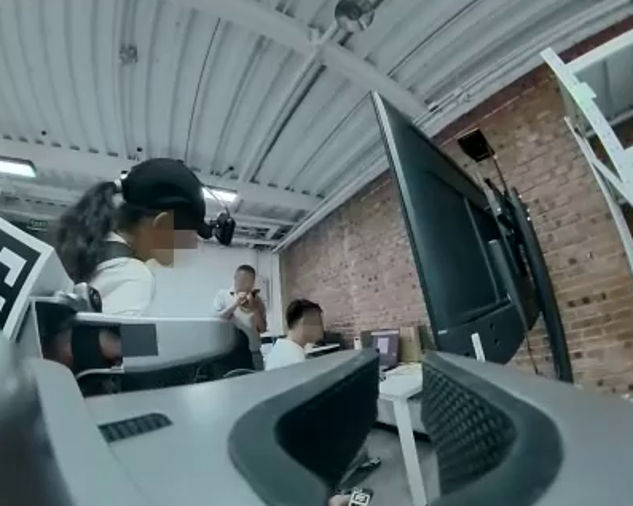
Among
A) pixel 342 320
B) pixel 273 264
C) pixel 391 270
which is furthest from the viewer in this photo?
pixel 273 264

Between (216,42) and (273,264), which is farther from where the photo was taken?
(273,264)

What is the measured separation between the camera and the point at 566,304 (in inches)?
32.82

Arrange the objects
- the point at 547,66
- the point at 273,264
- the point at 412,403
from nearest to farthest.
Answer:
the point at 547,66
the point at 412,403
the point at 273,264

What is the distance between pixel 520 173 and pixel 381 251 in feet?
4.686

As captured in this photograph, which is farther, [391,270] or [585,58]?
[391,270]

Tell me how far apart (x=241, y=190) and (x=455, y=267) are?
3.036m

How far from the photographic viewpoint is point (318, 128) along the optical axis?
2.256m

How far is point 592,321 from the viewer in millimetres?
698

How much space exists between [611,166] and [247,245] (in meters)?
5.166

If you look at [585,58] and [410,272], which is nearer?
[585,58]

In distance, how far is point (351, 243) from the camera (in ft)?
9.024

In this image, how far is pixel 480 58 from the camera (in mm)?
1257

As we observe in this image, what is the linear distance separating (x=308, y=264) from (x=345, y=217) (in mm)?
1113

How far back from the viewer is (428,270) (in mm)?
363

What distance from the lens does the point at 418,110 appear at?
1757mm

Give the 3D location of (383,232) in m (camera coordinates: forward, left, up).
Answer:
(2.269, -0.642, 0.201)

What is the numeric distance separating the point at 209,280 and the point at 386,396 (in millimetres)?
4047

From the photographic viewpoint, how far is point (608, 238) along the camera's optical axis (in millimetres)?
636

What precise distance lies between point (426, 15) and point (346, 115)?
112.9 cm

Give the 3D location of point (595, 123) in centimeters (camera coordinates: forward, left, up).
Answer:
(36.6, -86.6, 42.6)

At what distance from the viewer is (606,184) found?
23.69 inches

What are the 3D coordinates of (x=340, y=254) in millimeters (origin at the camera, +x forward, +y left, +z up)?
(2941, -284, -21)
